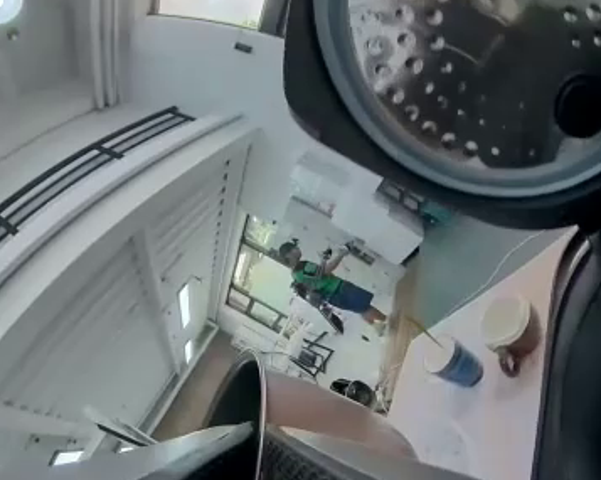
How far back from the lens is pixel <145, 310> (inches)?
108.7 inches.
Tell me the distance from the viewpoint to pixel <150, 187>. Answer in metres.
1.847 metres.
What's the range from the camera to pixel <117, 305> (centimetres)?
216.2 centimetres.
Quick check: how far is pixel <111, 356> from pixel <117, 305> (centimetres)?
77.9 centimetres.
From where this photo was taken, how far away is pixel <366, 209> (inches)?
113.8 inches.
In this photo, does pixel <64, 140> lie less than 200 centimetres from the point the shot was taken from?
No.
